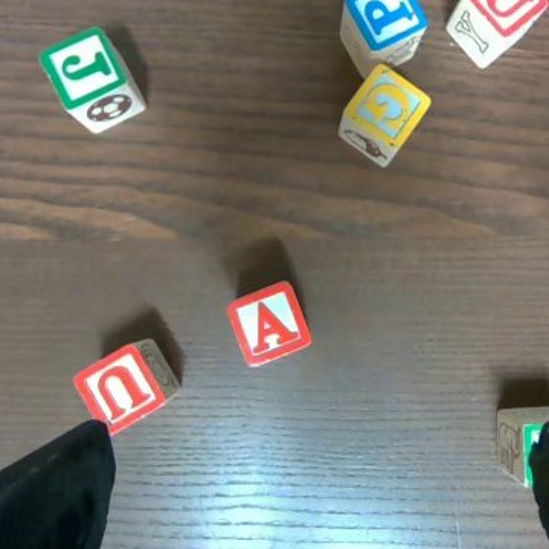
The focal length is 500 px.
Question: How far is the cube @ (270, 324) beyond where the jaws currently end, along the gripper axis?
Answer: 11.4 centimeters or so.

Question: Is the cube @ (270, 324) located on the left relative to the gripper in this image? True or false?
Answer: true

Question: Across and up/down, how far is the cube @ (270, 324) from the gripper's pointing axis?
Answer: Go 2.1 centimeters to the left and 4.2 centimeters down.

